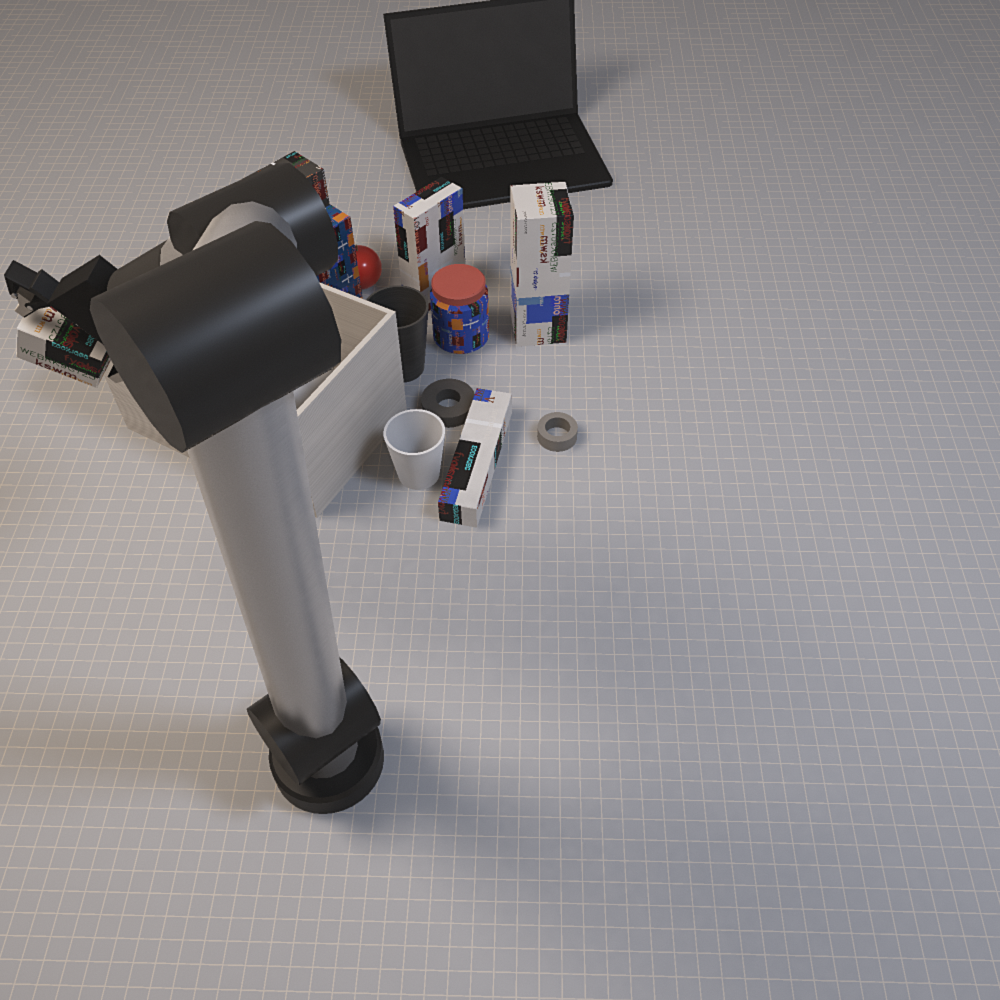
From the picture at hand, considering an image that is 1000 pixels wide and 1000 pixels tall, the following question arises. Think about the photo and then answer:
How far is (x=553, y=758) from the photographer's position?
1016 millimetres

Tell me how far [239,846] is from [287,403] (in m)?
0.59

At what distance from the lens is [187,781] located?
1.00 m

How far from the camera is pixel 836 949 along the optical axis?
0.90m

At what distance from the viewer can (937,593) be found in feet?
3.72

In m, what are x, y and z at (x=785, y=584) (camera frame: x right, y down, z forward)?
(0.324, 0.096, 1.143)

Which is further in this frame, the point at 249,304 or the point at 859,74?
the point at 859,74

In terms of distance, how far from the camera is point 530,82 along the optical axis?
1.69 meters

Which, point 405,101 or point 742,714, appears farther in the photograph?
point 405,101

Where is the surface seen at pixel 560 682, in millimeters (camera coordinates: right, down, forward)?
(64, 194, 1068)

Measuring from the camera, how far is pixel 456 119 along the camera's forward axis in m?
1.69

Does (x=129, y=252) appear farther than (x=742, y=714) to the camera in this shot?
Yes

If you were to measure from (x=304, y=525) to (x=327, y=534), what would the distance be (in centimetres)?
56.6

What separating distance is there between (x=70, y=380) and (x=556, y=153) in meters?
0.84

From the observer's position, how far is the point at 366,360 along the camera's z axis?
1164 millimetres

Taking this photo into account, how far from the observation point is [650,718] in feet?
3.42

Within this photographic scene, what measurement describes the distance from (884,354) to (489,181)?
0.67 m
